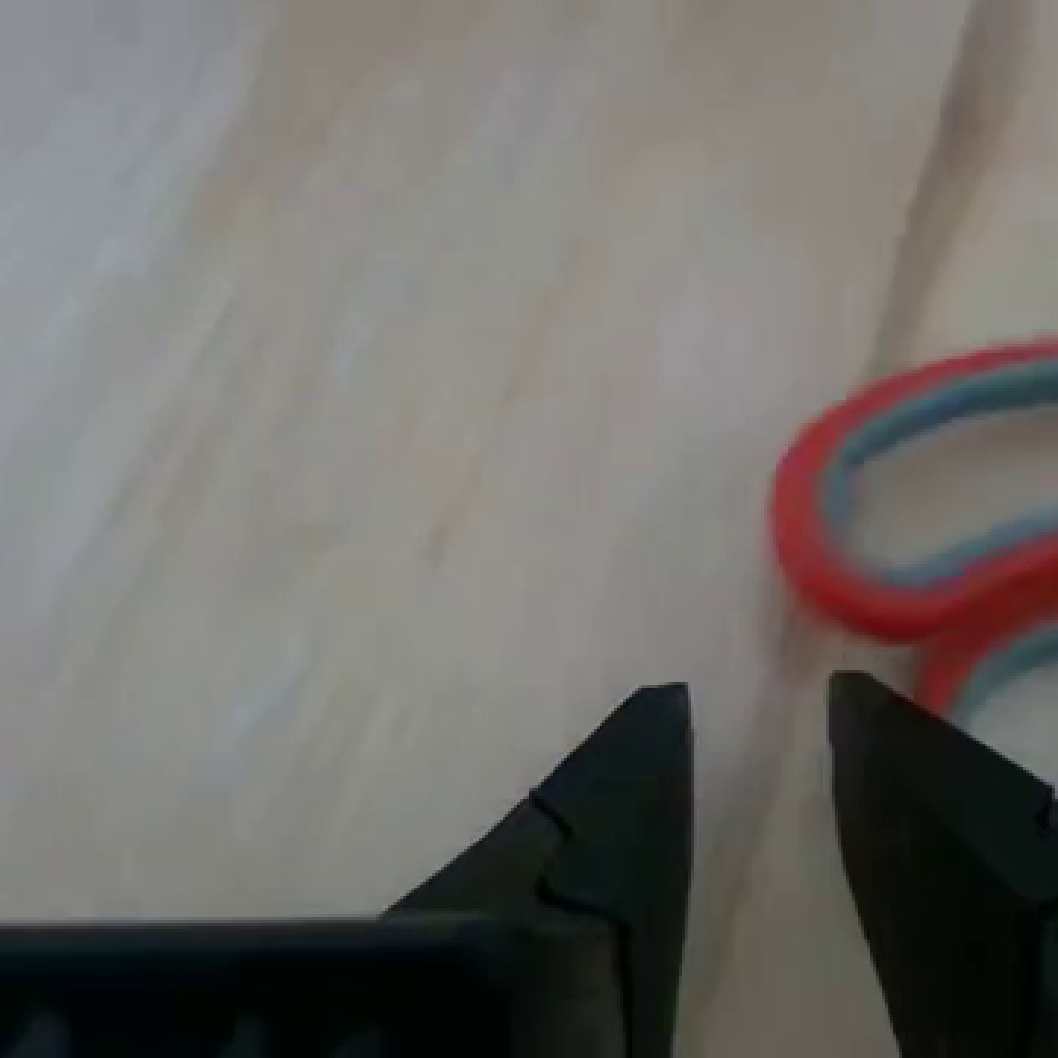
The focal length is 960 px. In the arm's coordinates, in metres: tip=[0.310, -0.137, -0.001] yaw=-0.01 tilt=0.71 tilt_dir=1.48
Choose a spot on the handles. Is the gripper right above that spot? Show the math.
Handles: at (1056, 545)
Going straight down, the gripper lands at: (738, 726)
Offset right in the image ≈ 0.042 m
Offset up in the image ≈ 0.022 m
Image right, in the arm's axes = (cos(yaw), sin(yaw)) = (cos(-0.01), sin(-0.01)) = (1.000, -0.010)
Image up, in the arm's axes = (-sin(yaw), cos(yaw)) = (0.010, 1.000)
Move = offset right × image right + offset up × image up = 0.042 × (1.000, -0.010) + 0.022 × (0.010, 1.000) = (0.042, 0.022) m
Goal = tip + move = (0.310, -0.137) + (0.042, 0.022) = (0.352, -0.115) m
Distance to move = √(0.042² + 0.022²) = 0.047 m
Lined up (within 0.02 m)? 0.047 ≥ 0.02, so no
